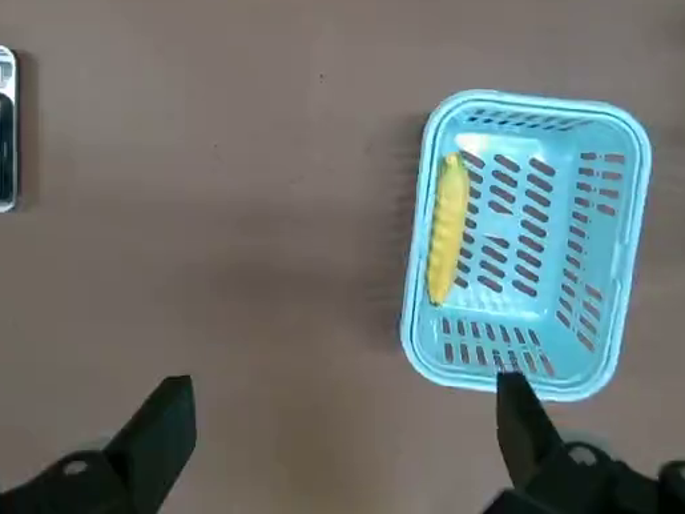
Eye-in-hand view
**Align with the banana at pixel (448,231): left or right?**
That's right.

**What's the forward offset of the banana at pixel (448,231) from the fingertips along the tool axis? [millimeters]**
The banana at pixel (448,231) is 420 mm ahead.

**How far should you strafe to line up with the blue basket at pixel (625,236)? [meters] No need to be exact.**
0.23 m right to line up with the blue basket at pixel (625,236).

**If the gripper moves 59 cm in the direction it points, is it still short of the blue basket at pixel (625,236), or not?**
No

